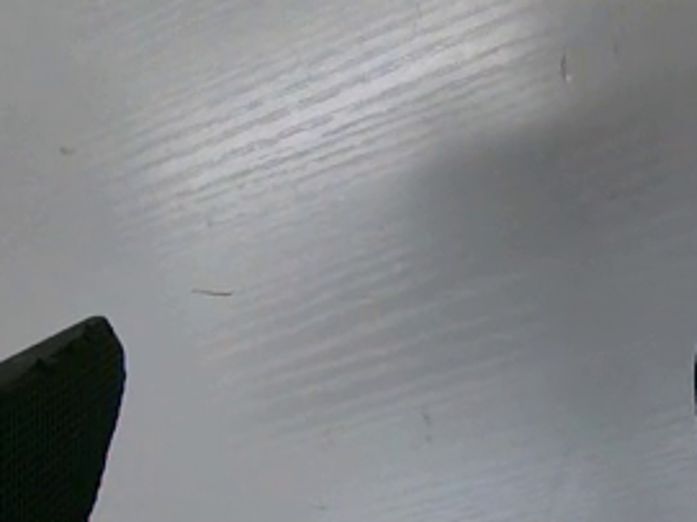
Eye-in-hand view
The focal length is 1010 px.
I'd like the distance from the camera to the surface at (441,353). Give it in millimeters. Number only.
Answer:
278
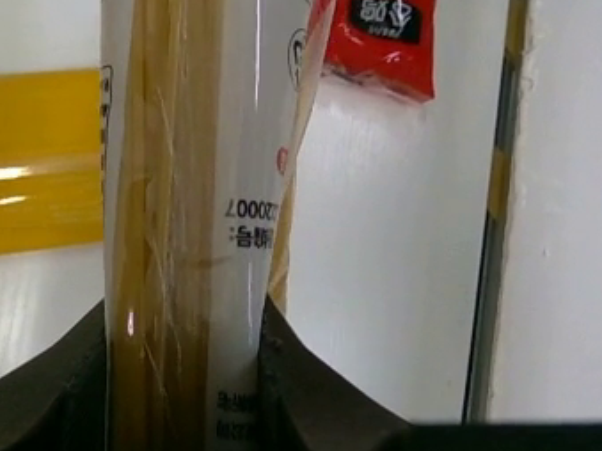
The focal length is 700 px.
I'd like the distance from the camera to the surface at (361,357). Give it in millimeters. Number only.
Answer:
365
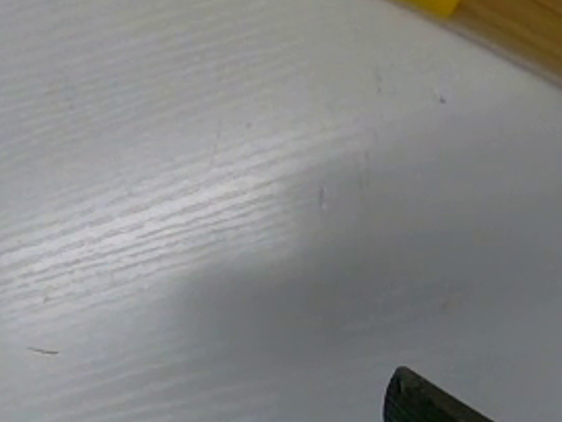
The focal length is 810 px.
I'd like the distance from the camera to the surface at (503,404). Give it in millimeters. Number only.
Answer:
284
